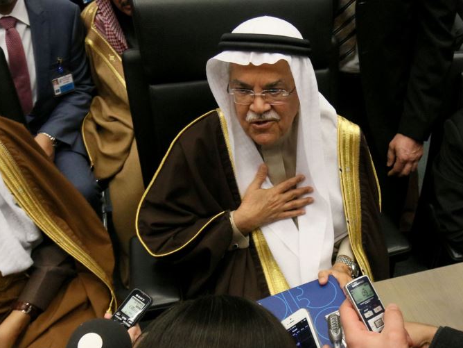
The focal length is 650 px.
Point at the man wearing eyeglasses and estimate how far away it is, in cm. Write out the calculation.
Pixel: (265, 179)
Opposite edges: (261, 296), (269, 17)
Apparent span = sqrt((269 - 261)^2 + (296 - 17)^2) = 279 px
True span ≈ 62.6 cm
Distance = focal length * true span / apparent span = 650 * 62.6 / 279 = 145.8 cm
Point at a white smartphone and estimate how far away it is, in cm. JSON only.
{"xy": [307, 342], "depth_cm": 111.1}
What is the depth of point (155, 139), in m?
1.635
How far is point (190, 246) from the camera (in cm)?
140.8
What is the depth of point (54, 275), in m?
1.378
